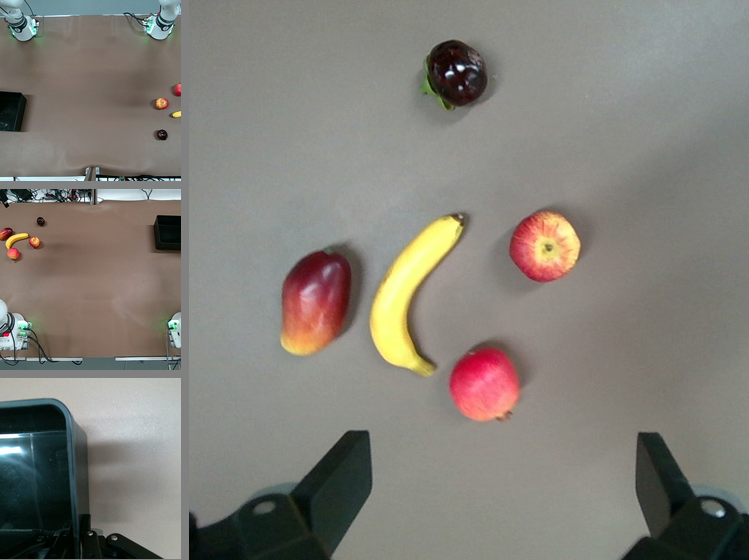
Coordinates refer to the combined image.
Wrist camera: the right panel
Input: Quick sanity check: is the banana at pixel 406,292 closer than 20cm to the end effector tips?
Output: No
